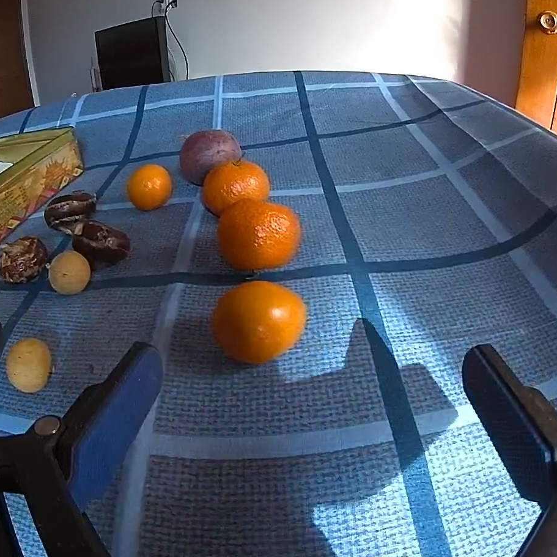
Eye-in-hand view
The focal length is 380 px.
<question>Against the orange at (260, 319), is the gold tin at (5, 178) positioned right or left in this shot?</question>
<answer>left</answer>
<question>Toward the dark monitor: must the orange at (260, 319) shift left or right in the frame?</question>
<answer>left</answer>
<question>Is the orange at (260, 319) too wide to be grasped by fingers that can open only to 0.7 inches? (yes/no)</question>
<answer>yes</answer>
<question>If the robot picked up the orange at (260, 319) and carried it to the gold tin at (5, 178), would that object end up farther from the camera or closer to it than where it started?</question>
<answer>farther</answer>
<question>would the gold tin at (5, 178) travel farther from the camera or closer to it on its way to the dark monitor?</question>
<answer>farther</answer>
